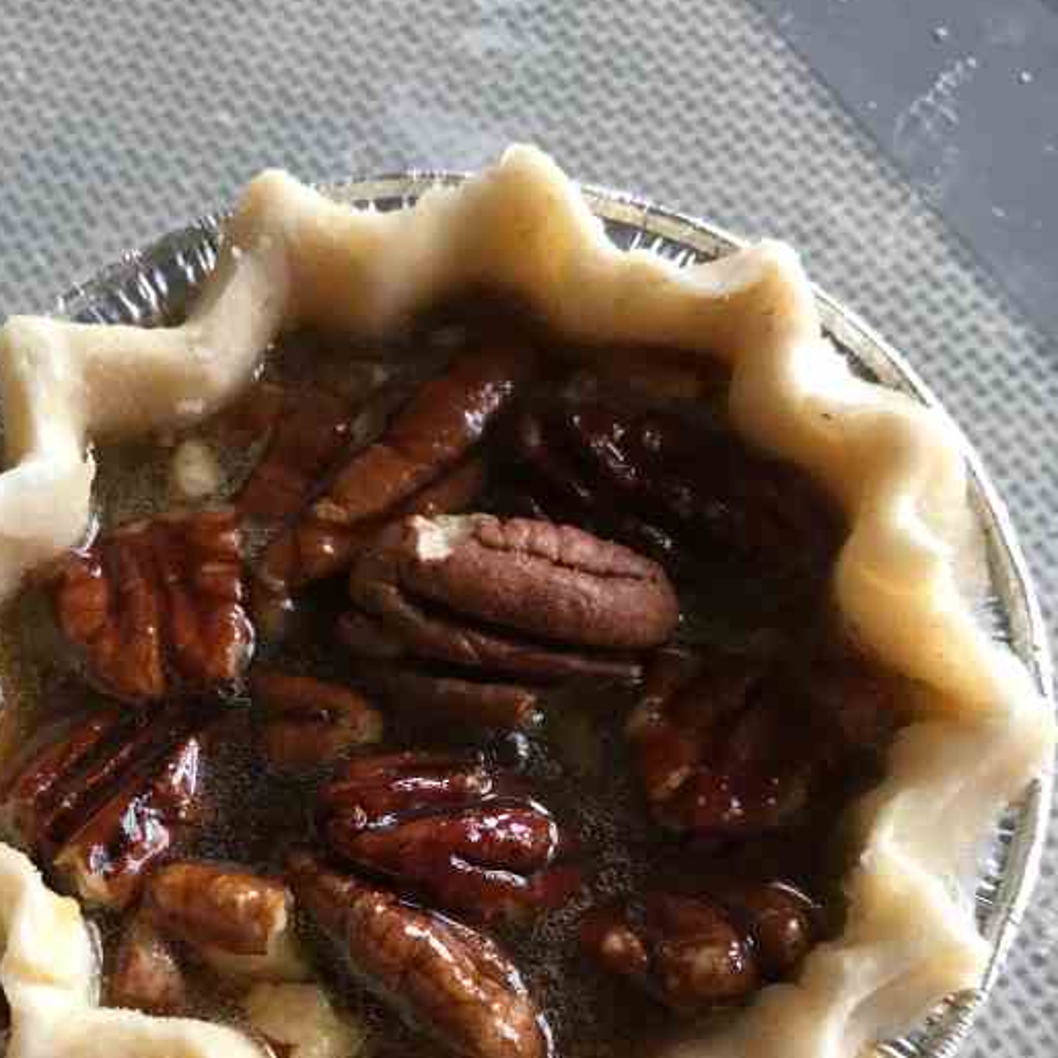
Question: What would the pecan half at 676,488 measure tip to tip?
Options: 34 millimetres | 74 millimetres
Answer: 34 millimetres

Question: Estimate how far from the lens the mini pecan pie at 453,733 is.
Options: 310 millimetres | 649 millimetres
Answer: 310 millimetres

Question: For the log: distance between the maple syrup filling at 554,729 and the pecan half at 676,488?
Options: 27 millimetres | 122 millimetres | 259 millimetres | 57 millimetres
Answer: 27 millimetres

